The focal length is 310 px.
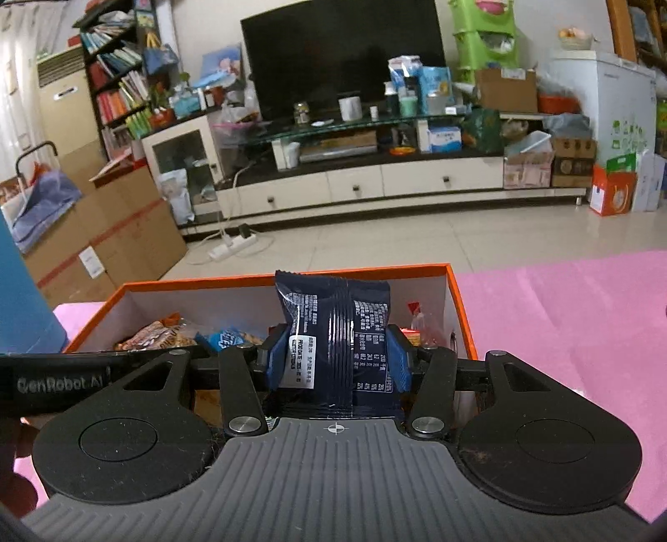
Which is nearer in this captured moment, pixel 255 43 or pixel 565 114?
pixel 565 114

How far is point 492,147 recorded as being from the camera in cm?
118.2

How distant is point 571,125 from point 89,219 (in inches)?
88.62

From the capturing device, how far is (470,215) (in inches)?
53.22

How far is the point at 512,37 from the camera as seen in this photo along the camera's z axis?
1.162m

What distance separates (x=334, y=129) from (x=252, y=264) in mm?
702

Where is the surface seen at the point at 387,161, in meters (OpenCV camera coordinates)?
(0.207, -0.446, 1.309)

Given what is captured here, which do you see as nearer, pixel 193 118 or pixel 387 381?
pixel 387 381

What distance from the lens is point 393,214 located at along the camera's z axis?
4.853 feet

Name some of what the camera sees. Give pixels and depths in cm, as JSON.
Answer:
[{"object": "pink cloth", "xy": [563, 325], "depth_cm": 24.3}, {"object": "dark navy snack packet", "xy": [333, 329], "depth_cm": 12.7}]

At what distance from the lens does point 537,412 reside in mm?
54

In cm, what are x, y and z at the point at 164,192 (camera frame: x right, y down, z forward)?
(-97.3, -39.1, 148.5)

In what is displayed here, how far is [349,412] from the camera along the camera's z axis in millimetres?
109

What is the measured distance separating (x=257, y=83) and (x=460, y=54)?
1159 mm

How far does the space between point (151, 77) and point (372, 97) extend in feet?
4.735

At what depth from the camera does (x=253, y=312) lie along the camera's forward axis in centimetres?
22.6

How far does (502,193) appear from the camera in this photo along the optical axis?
1.294 meters

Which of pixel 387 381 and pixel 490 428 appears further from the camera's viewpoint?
pixel 387 381
